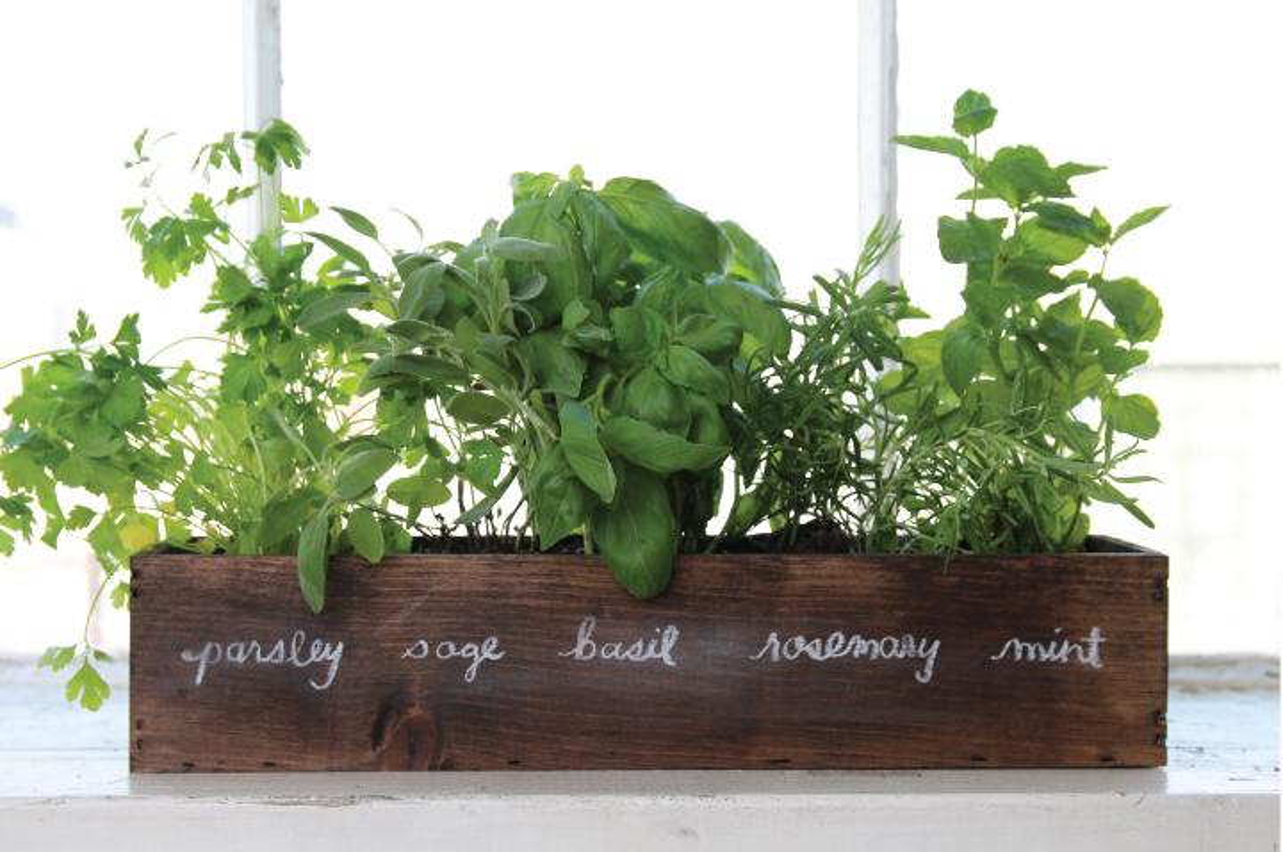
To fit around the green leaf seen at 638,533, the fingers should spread 0.044 m.
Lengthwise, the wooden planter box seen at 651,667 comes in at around 0.569 m.
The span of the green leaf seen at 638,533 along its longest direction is 0.069 m.
